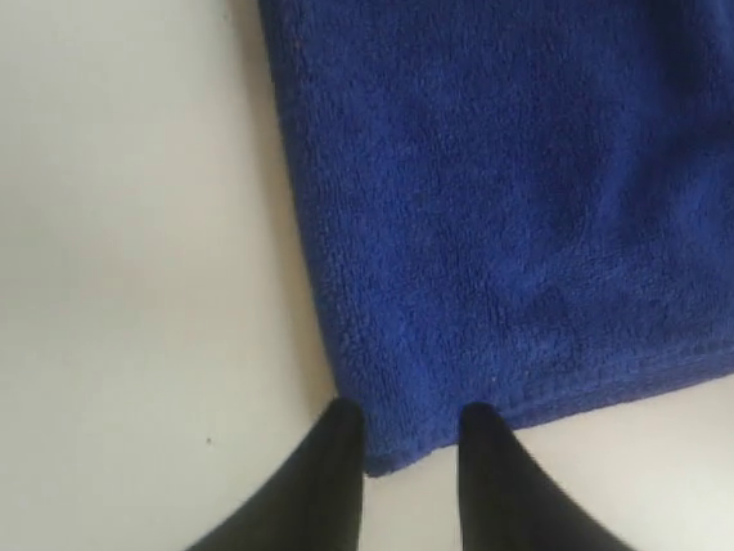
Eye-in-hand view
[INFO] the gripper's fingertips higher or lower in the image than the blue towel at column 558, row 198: lower
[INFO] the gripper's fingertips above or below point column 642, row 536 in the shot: above
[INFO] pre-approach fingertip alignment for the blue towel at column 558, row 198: 44 millimetres right, 30 millimetres up
